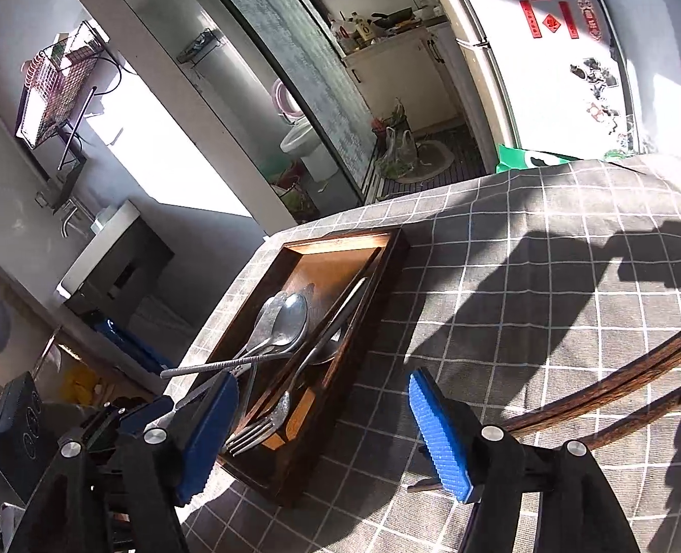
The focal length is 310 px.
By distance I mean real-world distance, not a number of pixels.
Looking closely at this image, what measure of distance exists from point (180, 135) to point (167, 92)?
12.1 centimetres

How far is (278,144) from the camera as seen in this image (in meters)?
2.531

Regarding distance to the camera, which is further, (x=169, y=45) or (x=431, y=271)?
(x=169, y=45)

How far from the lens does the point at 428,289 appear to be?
0.278 meters

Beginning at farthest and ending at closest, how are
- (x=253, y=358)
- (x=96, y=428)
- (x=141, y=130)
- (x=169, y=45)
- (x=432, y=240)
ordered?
(x=169, y=45) > (x=141, y=130) > (x=432, y=240) > (x=253, y=358) > (x=96, y=428)

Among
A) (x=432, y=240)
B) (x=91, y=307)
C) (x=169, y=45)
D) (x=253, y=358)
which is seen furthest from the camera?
(x=169, y=45)

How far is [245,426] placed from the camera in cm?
24.5

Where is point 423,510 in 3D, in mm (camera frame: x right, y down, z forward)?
(54, 143, 149)

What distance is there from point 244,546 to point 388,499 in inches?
5.05

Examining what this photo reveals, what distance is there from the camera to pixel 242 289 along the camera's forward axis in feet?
1.498

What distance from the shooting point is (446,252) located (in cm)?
29.9

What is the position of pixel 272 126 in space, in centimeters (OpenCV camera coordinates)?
(-56.4, -129.8, 242.4)

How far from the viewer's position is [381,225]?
392 millimetres

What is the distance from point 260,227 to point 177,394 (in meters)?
0.518

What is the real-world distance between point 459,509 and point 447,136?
6.678 ft

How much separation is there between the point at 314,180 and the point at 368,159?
65.6 cm

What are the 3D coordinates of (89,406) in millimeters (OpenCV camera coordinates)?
(-1015, 519, 878)

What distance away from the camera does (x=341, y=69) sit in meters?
1.660

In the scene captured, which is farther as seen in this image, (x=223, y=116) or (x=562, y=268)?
(x=223, y=116)

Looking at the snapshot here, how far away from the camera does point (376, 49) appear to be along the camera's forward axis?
1.578 meters

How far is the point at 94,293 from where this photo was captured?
0.702 meters

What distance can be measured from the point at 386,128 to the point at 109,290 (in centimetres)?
150.5
